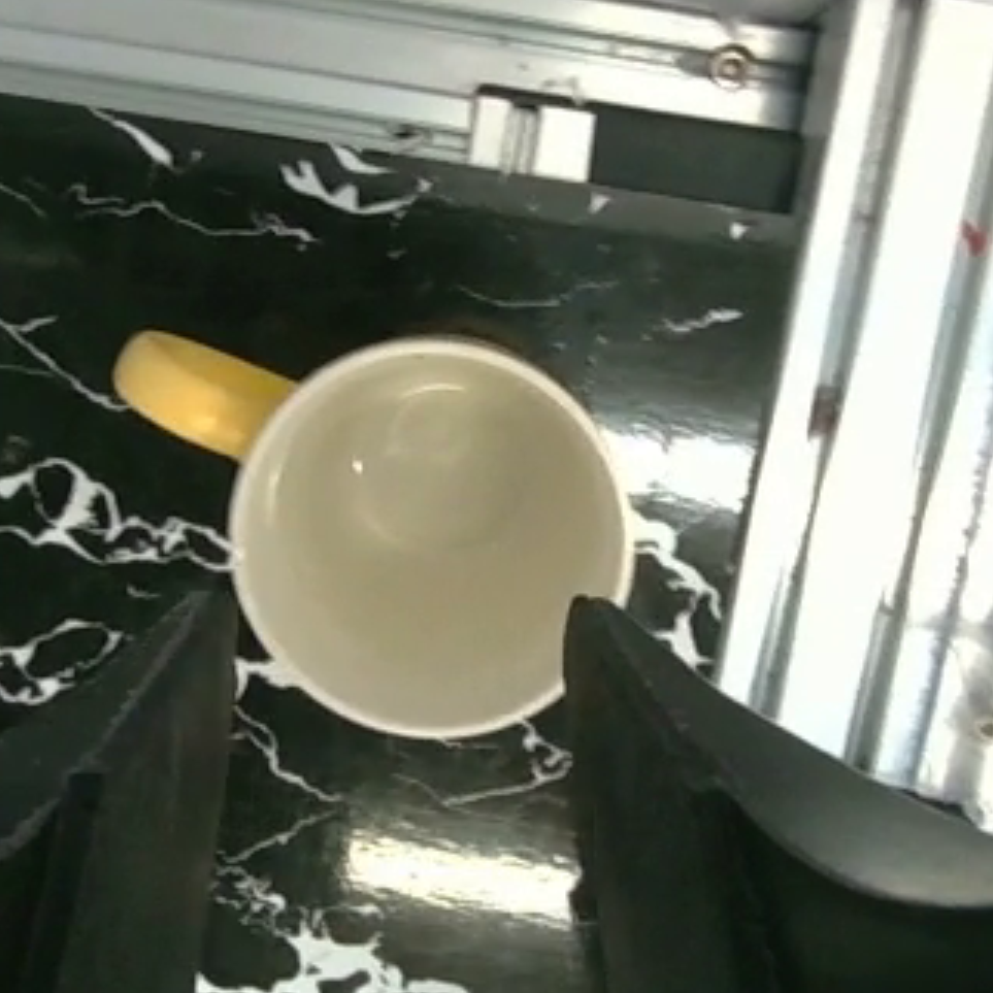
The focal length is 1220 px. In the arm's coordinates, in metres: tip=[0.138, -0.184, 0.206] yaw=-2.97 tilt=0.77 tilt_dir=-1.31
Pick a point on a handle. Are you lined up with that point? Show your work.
Handle: at (202, 394)
Going straight down, the gripper lands at: (463, 468)
Offset right in the picture ~ -0.049 m
Offset up in the picture ~ 0.025 m
Picture right, in the arm's axes = (cos(yaw), sin(yaw)) = (cos(-2.97), sin(-2.97)) = (-0.985, -0.171)
Picture up, in the arm's axes = (-sin(yaw), cos(yaw)) = (0.171, -0.985)
Move = offset right * picture right + offset up * picture up = -0.049 * (-0.985, -0.171) + 0.025 * (0.171, -0.985) = (0.053, -0.016) m
Target = tip + move = (0.138, -0.184) + (0.053, -0.016) = (0.191, -0.200) m
Length of the move = sqrt(0.053**2 + (-0.016)**2) = 0.055 m
Lined up (within 0.02 m)? 0.055 >= 0.02, so no
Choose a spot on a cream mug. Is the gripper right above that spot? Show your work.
Cream mug: at (431, 499)
Going straight down, the gripper lands at: (463, 468)
Offset right in the picture ~ -0.009 m
Offset up in the picture ~ -0.009 m
Picture right, in the arm's axes = (cos(yaw), sin(yaw)) = (cos(-2.97), sin(-2.97)) = (-0.985, -0.171)
Picture up, in the arm's axes = (-sin(yaw), cos(yaw)) = (0.171, -0.985)
Move = offset right * picture right + offset up * picture up = -0.009 * (-0.985, -0.171) + (-0.009) * (0.171, -0.985) = (0.007, 0.010) m
Target = tip + move = (0.138, -0.184) + (0.007, 0.010) = (0.145, -0.174) m
Length of the move = sqrt(0.007**2 + 0.010**2) = 0.012 m
Lined up (within 0.02 m)? 0.012 < 0.02, so yes
